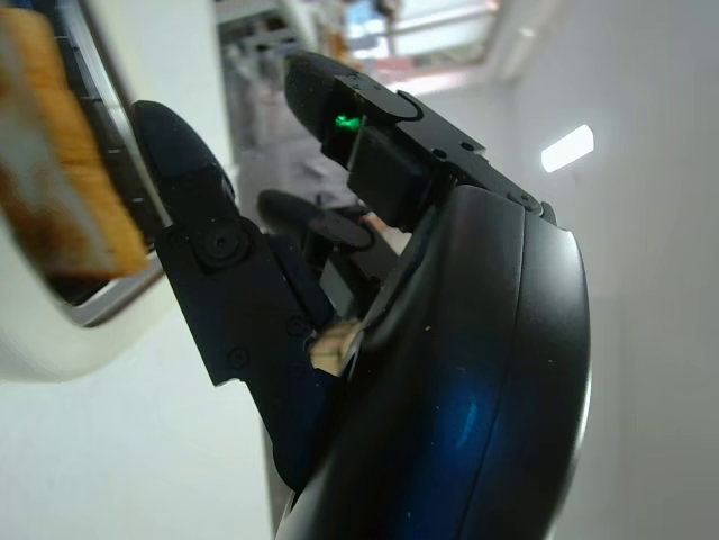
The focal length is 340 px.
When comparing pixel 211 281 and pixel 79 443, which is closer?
pixel 211 281

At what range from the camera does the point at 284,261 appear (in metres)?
0.08

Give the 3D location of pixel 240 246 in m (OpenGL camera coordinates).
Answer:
(-0.026, 0.004, -0.079)

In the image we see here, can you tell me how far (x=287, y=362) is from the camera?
0.07 meters

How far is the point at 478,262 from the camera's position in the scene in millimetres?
64

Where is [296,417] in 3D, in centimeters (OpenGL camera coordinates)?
(-1.1, -3.0, -6.7)

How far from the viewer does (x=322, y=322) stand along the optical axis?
7.5cm

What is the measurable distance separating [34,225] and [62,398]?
8.62 inches

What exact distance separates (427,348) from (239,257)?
0.05 metres

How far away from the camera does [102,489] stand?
0.31 meters

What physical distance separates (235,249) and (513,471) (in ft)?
0.22

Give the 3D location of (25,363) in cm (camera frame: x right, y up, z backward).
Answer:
(-11.4, -3.4, -11.6)

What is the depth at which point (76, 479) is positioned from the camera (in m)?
0.28

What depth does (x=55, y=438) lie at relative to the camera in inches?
10.42

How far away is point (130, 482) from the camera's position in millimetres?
341

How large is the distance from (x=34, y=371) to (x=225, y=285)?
0.10 meters

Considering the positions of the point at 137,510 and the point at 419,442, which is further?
the point at 137,510

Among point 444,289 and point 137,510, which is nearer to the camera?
point 444,289

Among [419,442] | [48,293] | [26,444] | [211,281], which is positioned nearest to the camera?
[419,442]

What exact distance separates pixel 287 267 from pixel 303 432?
1.40 inches

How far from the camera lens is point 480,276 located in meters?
0.06

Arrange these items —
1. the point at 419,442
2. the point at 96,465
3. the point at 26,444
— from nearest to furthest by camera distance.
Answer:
1. the point at 419,442
2. the point at 26,444
3. the point at 96,465

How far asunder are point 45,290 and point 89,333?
0.02m
